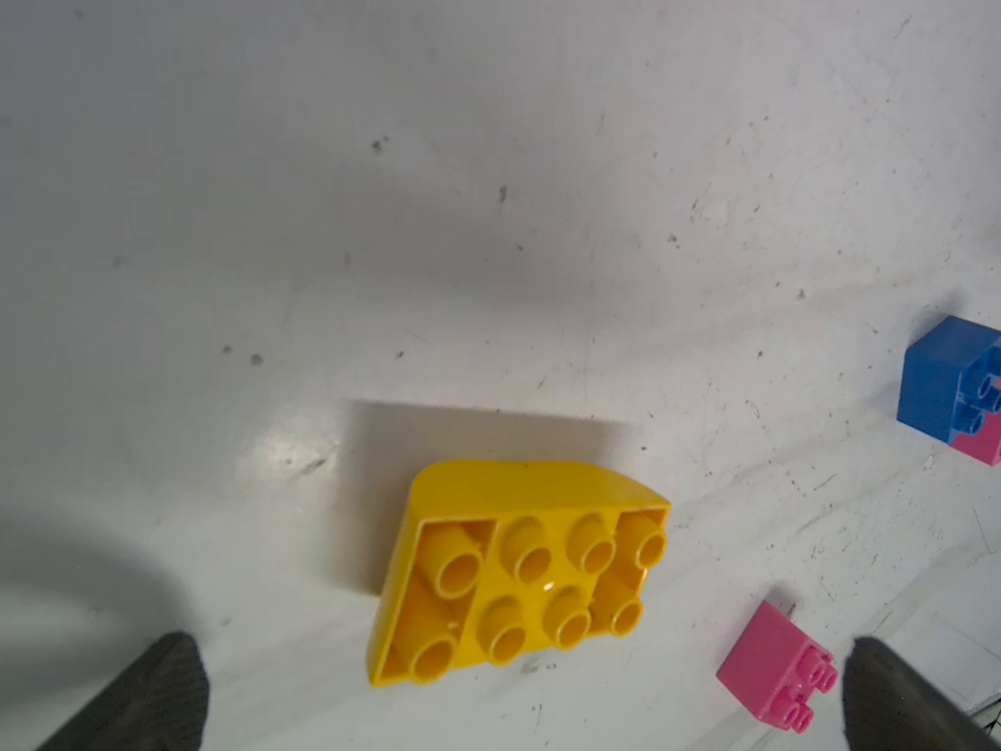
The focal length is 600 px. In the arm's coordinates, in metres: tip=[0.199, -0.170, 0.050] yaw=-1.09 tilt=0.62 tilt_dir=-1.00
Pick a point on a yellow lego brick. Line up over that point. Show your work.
Yellow lego brick: pixel (525, 554)
Spot straight below the gripper: (472, 590)
Offset right in the picture ≈ 0.014 m
Offset up in the picture ≈ -0.003 m
Picture right, in the arm's axes = (cos(yaw), sin(yaw)) = (cos(-1.09), sin(-1.09)) = (0.462, -0.887)
Picture up, in the arm's axes = (-sin(yaw), cos(yaw)) = (0.887, 0.462)
Move = offset right × picture right + offset up × picture up = 0.014 × (0.462, -0.887) + (-0.003) × (0.887, 0.462) = (0.004, -0.014) m
Goal = tip + move = (0.199, -0.170) + (0.004, -0.014) = (0.203, -0.184) m
Distance to move = √(0.004² + (-0.014)²) = 0.015 m
Lined up to begin with (within 0.02 m)? 0.015 < 0.02, so yes
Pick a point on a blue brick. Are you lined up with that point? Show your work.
Blue brick: pixel (948, 397)
Spot straight below the gripper: (472, 590)
Offset right in the picture ≈ 0.195 m
Offset up in the picture ≈ -0.028 m (as if seen from straight overhead; perspective puts the point's pixel above the landing spot)
Picture right, in the arm's axes = (cos(yaw), sin(yaw)) = (cos(-1.09), sin(-1.09)) = (0.462, -0.887)
Picture up, in the arm's axes = (-sin(yaw), cos(yaw)) = (0.887, 0.462)
Move = offset right × picture right + offset up × picture up = 0.195 × (0.462, -0.887) + (-0.028) × (0.887, 0.462) = (0.065, -0.186) m
Goal = tip + move = (0.199, -0.170) + (0.065, -0.186) = (0.264, -0.356) m
Distance to move = √(0.065² + (-0.186)²) = 0.197 m
Lined up (within 0.02 m)? 0.197 ≥ 0.02, so no
